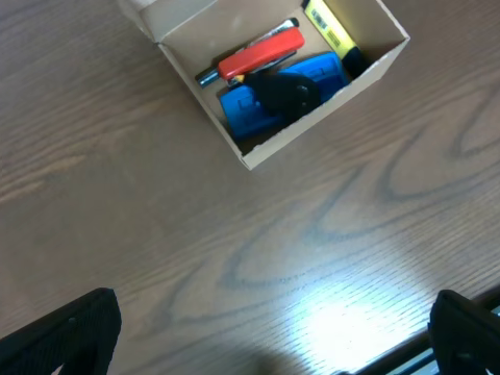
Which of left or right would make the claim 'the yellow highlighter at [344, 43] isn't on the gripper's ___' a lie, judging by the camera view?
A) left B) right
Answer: B) right
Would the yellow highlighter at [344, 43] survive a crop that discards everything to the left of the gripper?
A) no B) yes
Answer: B) yes
